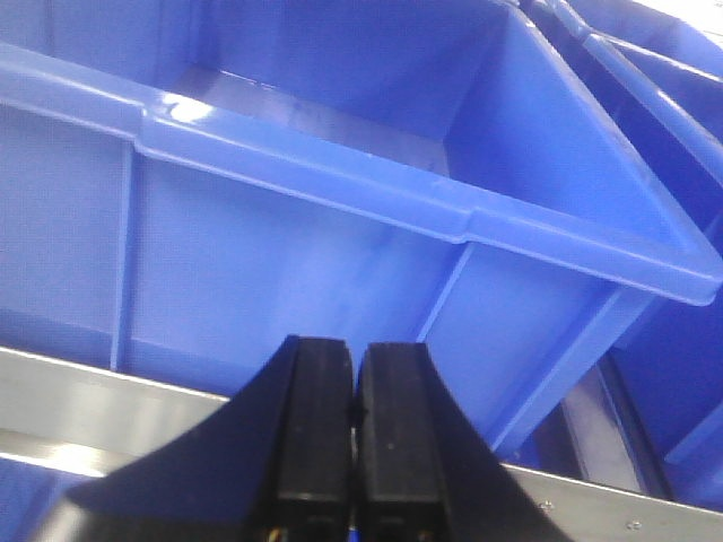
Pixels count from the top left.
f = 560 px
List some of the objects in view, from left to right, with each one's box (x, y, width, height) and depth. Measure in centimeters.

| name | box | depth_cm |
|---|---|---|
| blue plastic bin | [0, 0, 723, 455] | 21.8 |
| blue plastic bin | [523, 0, 200, 77] | 106.6 |
| blue plastic bin | [529, 2, 194, 507] | 38.4 |

